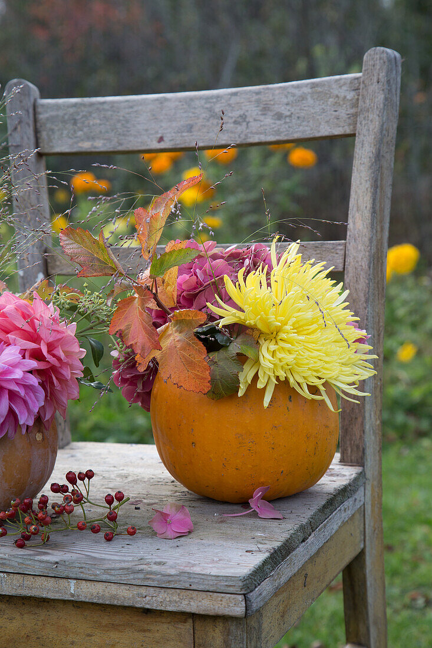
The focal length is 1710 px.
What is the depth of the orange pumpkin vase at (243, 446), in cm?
139.1
